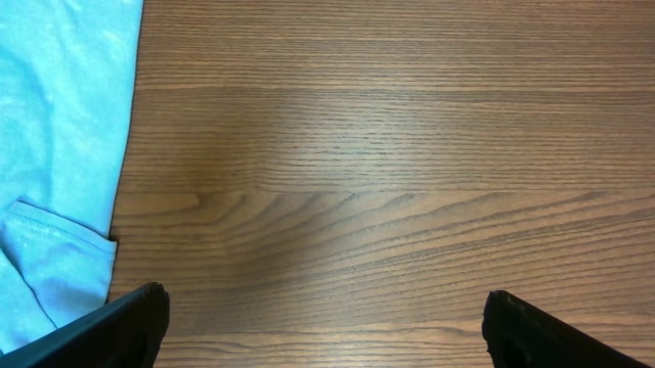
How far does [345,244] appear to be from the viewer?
294 millimetres

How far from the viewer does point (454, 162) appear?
11.80 inches

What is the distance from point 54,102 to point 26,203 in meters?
0.081

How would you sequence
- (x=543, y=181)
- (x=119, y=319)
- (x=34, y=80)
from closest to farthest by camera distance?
(x=119, y=319) → (x=34, y=80) → (x=543, y=181)

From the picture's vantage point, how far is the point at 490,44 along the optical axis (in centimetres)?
29.8

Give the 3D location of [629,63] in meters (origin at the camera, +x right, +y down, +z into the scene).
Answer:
(0.285, -0.115, 0.311)

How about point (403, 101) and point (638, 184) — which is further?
point (638, 184)

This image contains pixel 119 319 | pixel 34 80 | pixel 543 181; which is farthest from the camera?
pixel 543 181

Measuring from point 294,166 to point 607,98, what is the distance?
30.1cm

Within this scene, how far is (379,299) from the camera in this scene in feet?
0.982

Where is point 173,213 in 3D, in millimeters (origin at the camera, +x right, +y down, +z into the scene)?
(-130, 24, 278)

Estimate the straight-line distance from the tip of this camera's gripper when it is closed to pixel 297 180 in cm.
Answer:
19.7

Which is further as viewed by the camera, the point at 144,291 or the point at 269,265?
the point at 269,265

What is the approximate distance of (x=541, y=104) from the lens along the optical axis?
1.001 feet

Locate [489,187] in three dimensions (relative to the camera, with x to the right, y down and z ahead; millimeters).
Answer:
(148, 2, 304)

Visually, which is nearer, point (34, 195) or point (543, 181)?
point (34, 195)

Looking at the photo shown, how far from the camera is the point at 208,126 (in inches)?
10.94

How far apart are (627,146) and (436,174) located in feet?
0.633

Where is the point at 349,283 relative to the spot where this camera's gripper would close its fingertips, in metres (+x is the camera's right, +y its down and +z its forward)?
(0.020, 0.054, 0.201)

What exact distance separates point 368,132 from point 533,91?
15.9cm

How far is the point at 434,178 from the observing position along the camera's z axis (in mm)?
299

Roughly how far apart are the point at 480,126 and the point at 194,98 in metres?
0.251

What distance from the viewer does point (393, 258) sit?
29.9 centimetres

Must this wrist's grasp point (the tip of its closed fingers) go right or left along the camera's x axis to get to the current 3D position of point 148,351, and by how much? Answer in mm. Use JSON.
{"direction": "left", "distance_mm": 46}

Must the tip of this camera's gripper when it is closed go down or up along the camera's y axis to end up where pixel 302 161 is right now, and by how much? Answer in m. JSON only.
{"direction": "up", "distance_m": 0.054}

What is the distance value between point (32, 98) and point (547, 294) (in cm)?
47.3

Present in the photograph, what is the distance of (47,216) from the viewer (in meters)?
0.259
